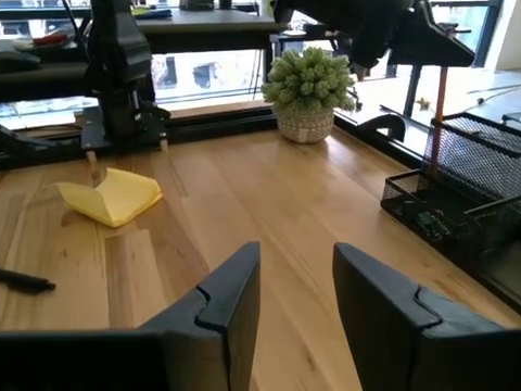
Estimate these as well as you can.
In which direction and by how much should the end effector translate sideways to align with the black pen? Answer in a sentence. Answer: Measured sideways from the fingers, the position of the black pen is 0.221 metres left.
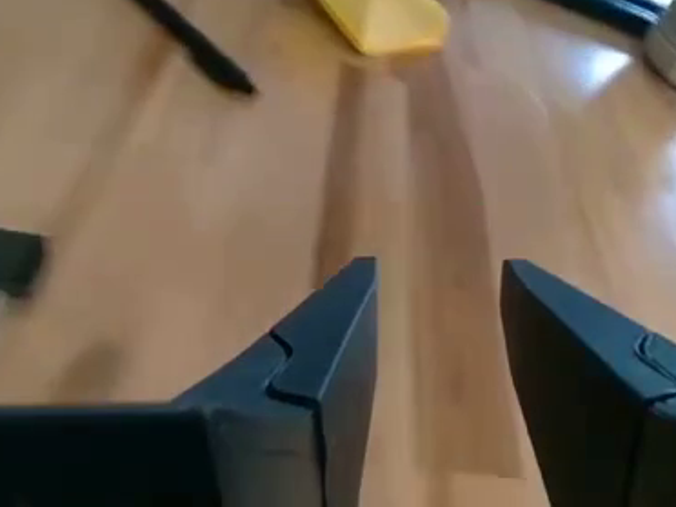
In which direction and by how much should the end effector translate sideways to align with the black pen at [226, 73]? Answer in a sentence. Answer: Measured sideways from the fingers, the position of the black pen is 0.096 metres left.
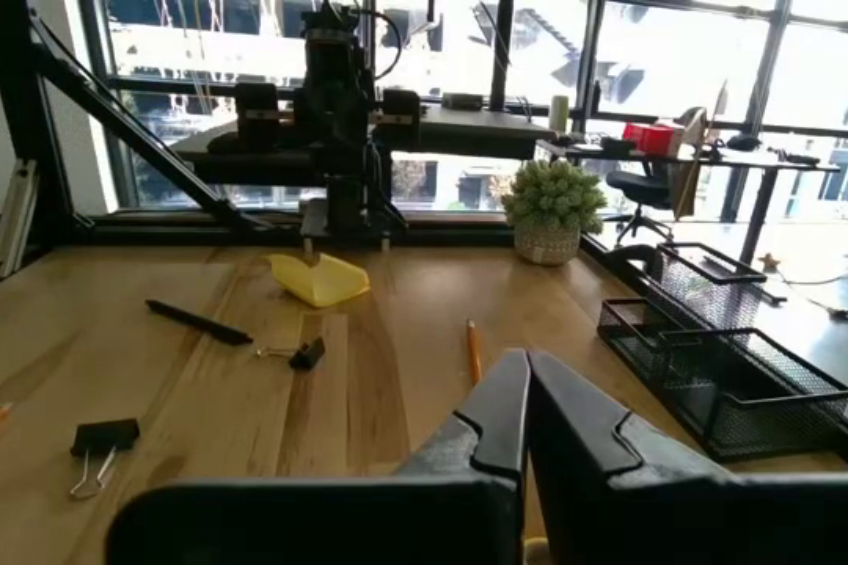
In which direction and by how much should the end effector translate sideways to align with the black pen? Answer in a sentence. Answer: Measured sideways from the fingers, the position of the black pen is 0.248 metres left.
